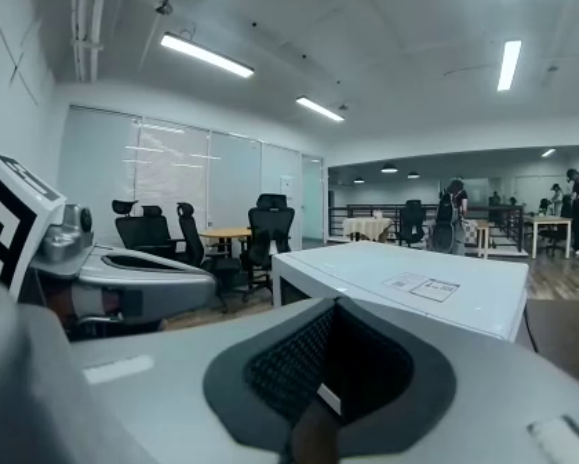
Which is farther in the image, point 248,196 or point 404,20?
point 248,196

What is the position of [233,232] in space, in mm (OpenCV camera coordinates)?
(-766, 17, 2925)

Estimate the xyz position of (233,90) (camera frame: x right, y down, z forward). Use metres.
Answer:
(-1.146, -2.527, 3.361)

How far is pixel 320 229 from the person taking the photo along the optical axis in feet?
17.904

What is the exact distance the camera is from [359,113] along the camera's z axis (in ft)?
14.617

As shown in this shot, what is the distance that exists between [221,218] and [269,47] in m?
2.903

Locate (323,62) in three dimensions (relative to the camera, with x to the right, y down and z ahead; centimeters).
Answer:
(46.7, -299.8, 296.5)

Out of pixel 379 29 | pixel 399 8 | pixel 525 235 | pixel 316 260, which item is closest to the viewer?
pixel 316 260

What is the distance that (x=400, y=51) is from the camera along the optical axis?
7.528 ft

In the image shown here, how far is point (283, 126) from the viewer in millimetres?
4294

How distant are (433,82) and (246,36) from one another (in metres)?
3.565

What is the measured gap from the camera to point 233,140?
359.9 cm

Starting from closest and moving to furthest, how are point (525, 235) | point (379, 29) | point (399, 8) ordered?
1. point (399, 8)
2. point (379, 29)
3. point (525, 235)

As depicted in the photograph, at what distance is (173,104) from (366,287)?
12.415 ft

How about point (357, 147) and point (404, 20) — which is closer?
point (404, 20)

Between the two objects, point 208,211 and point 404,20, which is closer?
point 404,20

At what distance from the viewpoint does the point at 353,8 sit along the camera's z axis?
1712 millimetres

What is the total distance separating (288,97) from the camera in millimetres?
4074

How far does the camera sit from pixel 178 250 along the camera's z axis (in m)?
3.150

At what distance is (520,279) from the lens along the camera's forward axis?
0.627 feet

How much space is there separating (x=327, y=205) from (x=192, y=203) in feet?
10.620

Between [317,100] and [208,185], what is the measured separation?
117.55 inches

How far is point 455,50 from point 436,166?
323.0 centimetres
